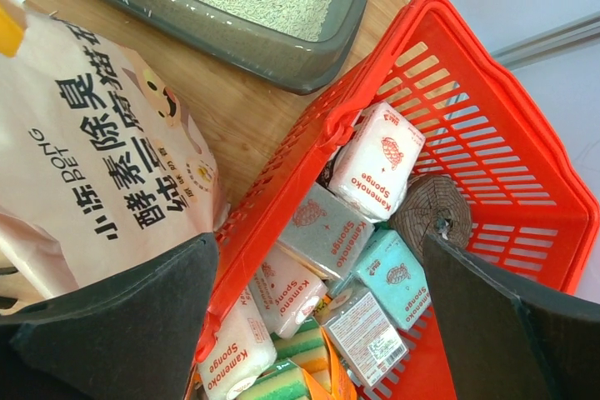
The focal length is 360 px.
What is the depth value of the red basket at x=430, y=71? Tell me briefly.
12.9 inches.

I need the distance between the fingertips and the printed paper litter bag at x=96, y=191. Tell me briefly.
About 4.9 inches from the printed paper litter bag at x=96, y=191.

Give me the side offset to the red basket at x=430, y=71, measured from the fingertips. Tell me briefly.
4.1 inches right, roughly.

